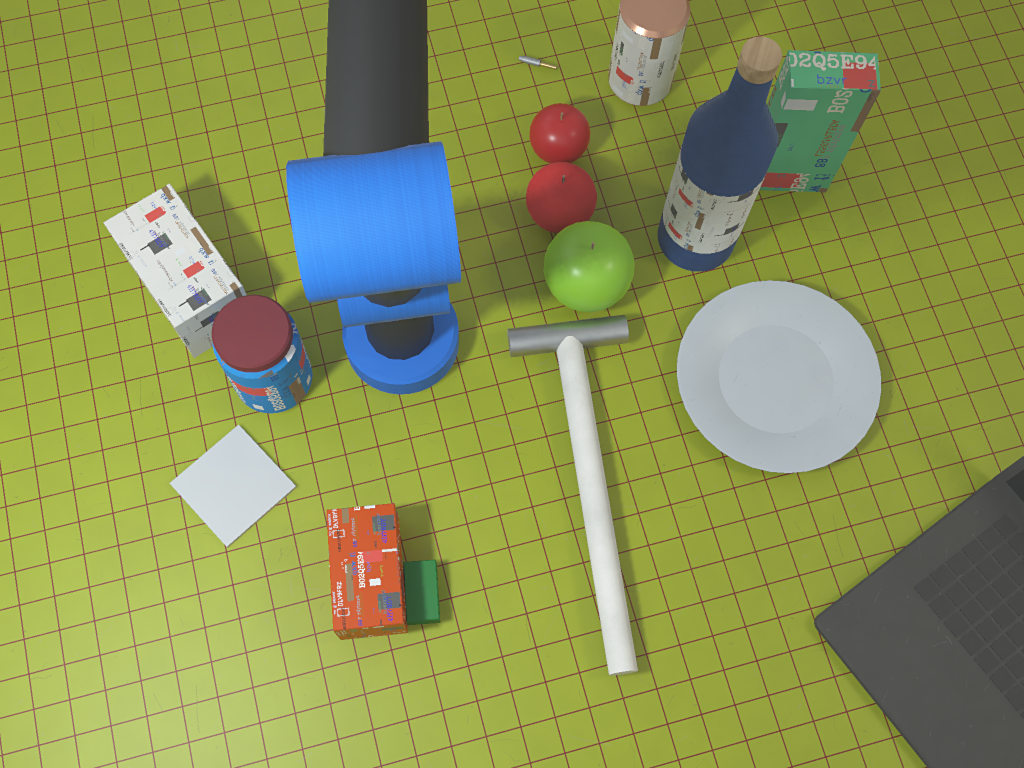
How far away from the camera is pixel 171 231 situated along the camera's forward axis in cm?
109.6

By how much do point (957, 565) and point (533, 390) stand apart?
406mm

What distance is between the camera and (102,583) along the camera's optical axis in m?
1.066

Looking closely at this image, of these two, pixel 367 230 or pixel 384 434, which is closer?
pixel 367 230

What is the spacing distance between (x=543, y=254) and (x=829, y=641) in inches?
17.42

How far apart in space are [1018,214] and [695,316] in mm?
349

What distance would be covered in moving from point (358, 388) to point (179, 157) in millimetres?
305

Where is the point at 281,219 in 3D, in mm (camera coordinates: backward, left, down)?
(-1188, 224, -160)

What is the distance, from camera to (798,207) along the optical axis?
1.203 metres

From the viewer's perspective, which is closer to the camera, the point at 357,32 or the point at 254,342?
the point at 357,32

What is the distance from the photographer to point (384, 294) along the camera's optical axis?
32.97 inches

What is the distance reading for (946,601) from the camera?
106.2 cm

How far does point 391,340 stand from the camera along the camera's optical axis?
106.0cm

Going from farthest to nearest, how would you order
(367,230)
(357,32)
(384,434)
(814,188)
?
(814,188) > (384,434) > (357,32) > (367,230)

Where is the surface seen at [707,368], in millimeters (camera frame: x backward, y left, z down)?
(-1135, -182, -14)

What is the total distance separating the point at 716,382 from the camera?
1.134 metres

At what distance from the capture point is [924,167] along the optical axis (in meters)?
1.221
